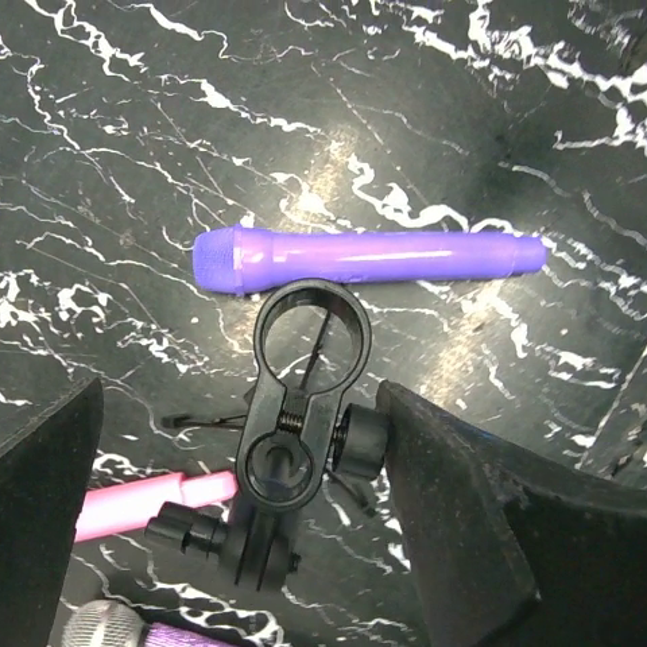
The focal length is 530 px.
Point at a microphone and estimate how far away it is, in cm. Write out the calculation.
Pixel: (237, 259)
Edges: (193, 260), (545, 260)
Span in pixels = 545 − 193 = 352 px
Actual span ≈ 23.3 cm
Distance from the camera = focal length × actual span ÷ span in pixels = 530 × 23.3 ÷ 352 = 35.1 cm
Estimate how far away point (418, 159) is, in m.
0.38
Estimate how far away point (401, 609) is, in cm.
37.9
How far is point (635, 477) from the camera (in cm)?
36.4
